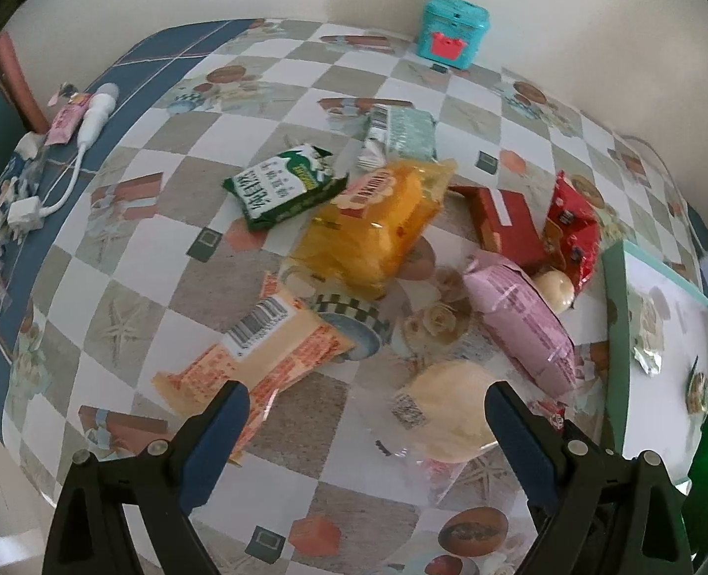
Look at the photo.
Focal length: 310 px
Query: What's the range from the camera to the spot at <334, 70>?
Result: 28.0 centimeters
Query: If you measured from the camera, would the spot at <132, 173> or the spot at <285, 47> be closer?
Result: the spot at <132, 173>
Query: Camera-to-spot at <424, 555> range?
Result: 13.4 centimeters
Query: Which object, the spot at <572, 449> or the spot at <588, 183>, has more distance to the camera?
Result: the spot at <588, 183>
Query: Estimate, in the real 3D scene, the distance from the spot at <155, 118> to the spot at <424, 555>.
Result: 45.8 centimeters
Query: What depth does the camera see the spot at <155, 118> at?
Result: 24.4 centimeters
Query: Could you work out the distance between the spot at <334, 70> and the spot at <285, 47>?
Result: 9.9 centimeters
Query: Calculate the distance from the spot at <572, 449> to the spot at <132, 173>.
Result: 34.8 centimeters
